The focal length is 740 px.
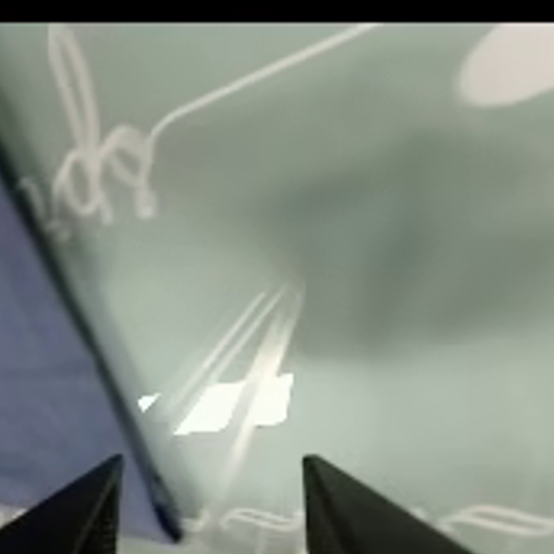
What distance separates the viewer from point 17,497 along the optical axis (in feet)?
0.955

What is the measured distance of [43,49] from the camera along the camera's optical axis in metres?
0.172

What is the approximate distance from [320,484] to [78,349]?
93 millimetres

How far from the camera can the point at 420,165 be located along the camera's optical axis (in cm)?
15.4

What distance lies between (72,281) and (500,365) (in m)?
0.118

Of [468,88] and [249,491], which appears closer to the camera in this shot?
[468,88]

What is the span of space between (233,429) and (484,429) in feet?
0.240

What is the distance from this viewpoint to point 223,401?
213mm

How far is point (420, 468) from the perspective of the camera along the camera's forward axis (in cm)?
19.9

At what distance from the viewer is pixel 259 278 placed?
0.605ft

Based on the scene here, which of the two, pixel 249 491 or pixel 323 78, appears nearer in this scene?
pixel 323 78

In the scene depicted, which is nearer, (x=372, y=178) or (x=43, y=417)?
(x=372, y=178)

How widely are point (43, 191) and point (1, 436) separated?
0.120 m

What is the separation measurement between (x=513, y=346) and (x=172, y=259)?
85mm

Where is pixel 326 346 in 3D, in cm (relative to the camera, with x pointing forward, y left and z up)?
(18.8, -1.3, -1.8)

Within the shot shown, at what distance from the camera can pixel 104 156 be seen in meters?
0.182

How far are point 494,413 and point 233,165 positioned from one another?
85mm

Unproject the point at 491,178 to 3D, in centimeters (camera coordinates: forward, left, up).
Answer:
(15.0, -4.1, 1.9)

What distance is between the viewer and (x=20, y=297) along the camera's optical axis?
0.222m

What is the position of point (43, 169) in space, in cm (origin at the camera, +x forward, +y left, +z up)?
(19.2, 6.1, 2.8)

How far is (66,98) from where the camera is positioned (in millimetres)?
177
